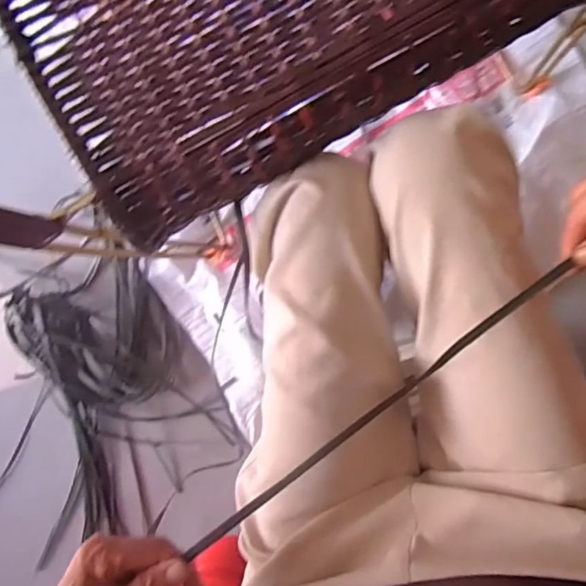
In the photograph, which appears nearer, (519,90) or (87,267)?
(519,90)

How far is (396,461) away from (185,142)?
0.304 meters

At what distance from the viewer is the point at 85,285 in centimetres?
87.1

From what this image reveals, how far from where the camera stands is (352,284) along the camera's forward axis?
38.4cm

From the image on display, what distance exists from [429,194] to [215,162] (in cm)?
15.6

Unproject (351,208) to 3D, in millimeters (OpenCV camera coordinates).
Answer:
(44, -63, 384)

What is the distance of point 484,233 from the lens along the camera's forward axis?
1.142 feet

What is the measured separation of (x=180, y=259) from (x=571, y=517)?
2.131 feet

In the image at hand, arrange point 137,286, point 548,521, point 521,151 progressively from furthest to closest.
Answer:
point 137,286
point 521,151
point 548,521

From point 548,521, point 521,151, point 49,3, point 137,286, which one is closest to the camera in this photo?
point 548,521

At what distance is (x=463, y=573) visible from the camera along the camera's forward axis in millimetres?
328

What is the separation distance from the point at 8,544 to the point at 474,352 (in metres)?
1.056

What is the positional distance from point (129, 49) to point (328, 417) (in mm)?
306

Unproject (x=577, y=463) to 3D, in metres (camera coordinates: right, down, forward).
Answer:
(0.201, 0.121, 0.349)

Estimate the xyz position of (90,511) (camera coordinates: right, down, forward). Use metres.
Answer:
(-0.343, 0.372, 0.892)

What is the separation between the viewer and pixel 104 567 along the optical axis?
1.045ft

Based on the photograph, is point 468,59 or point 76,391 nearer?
point 468,59

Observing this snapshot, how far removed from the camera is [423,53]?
0.360m

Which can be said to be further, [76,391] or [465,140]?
[76,391]

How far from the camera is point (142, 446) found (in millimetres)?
874

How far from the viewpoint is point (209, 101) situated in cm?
38.5

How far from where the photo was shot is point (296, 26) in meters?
0.369

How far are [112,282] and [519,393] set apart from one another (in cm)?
71.9
